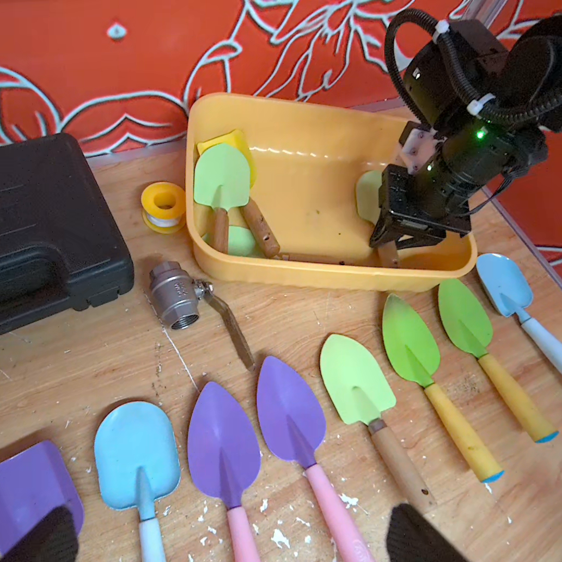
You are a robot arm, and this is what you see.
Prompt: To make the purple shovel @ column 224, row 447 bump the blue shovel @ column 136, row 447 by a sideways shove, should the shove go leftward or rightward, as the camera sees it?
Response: Leftward.

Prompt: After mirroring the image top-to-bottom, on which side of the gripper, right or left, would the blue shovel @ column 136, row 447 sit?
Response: Left.

